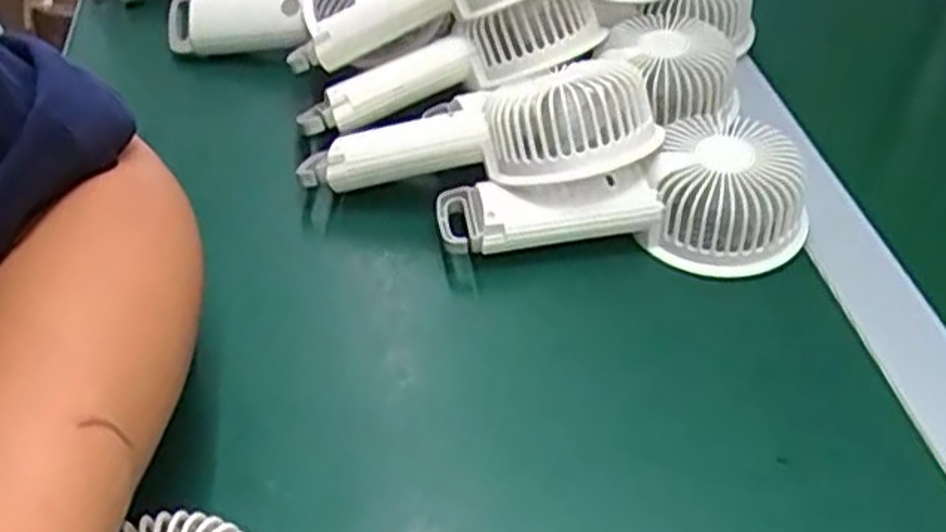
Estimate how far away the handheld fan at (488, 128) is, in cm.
44.1
